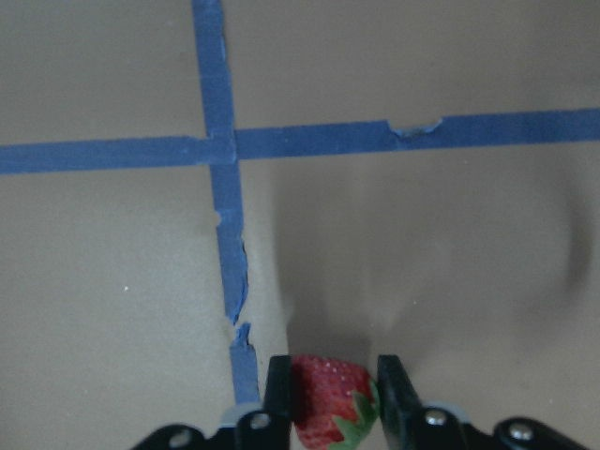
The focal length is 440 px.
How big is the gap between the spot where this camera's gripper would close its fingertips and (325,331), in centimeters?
2.0

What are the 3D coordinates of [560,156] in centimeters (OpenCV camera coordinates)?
(8.1, -2.2, 13.6)

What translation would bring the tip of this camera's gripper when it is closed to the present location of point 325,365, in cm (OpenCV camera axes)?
(-0.4, -1.1, -1.5)

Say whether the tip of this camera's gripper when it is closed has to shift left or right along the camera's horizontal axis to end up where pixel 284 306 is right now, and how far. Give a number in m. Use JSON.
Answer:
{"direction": "left", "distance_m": 0.018}

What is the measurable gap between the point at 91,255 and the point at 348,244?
0.09 meters

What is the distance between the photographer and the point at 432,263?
0.15 m

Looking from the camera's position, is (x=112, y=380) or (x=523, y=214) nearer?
(x=523, y=214)

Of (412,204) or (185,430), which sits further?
(412,204)

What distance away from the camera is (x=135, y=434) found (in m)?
0.18

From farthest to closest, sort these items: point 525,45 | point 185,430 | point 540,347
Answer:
point 540,347
point 525,45
point 185,430

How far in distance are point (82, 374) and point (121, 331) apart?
27 millimetres

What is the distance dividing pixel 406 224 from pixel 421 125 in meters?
0.03

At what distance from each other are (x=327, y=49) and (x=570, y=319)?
12.2cm

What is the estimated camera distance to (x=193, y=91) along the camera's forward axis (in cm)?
13.9

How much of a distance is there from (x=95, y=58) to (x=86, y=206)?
49mm

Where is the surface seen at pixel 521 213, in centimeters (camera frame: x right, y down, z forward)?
(7.2, -0.4, 14.1)

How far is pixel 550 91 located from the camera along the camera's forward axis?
13.1cm

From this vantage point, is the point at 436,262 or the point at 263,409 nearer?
the point at 263,409

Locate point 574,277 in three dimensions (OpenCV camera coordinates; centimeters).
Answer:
(9.2, 1.7, 14.6)

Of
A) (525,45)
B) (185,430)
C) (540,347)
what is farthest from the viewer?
(540,347)

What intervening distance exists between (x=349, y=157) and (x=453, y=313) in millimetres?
66

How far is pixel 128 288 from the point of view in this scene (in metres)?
0.16

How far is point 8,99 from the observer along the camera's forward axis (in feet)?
0.47

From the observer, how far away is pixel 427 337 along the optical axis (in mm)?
155

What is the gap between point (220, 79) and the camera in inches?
5.40

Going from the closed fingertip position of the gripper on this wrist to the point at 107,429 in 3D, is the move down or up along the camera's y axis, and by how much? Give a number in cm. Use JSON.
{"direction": "down", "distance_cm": 2.5}

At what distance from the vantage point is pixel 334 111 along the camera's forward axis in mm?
137
